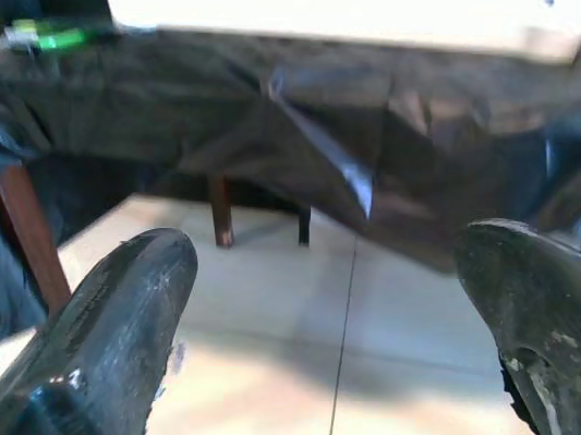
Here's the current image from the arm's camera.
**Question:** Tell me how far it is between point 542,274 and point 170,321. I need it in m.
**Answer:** 0.065

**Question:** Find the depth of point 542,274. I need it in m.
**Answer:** 0.071

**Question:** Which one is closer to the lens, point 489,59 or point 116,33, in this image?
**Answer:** point 489,59

